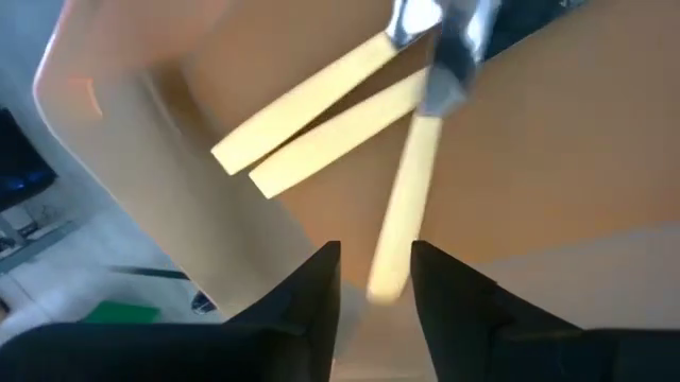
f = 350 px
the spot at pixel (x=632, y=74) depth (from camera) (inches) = 4.3
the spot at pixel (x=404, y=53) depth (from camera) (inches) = 5.2
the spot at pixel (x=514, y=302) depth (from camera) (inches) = 2.6
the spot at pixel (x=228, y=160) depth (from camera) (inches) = 7.2
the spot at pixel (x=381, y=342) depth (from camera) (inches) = 7.2
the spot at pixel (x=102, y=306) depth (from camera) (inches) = 101.3
